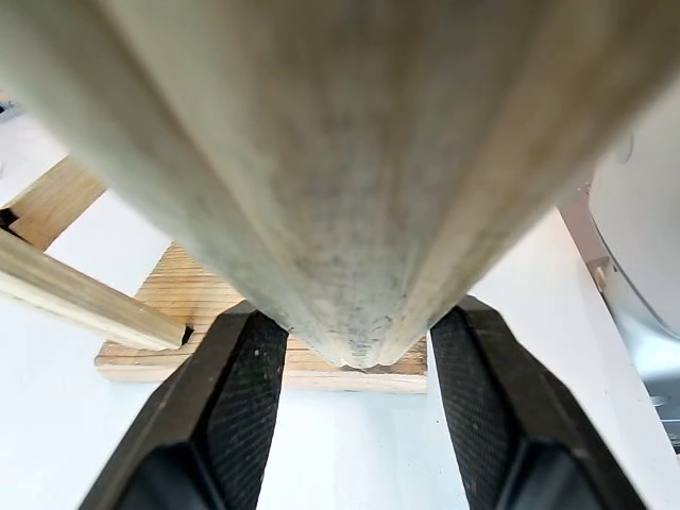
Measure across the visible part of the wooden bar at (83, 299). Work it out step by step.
Real size ≈ 2.5 cm
Endpoints: (72, 322), (94, 279)
Apparent size = √((94 − 72)² + (322 − 279)²) = 48 px
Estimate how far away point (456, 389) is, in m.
0.07
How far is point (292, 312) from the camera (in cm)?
7.2
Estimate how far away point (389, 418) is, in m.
0.21
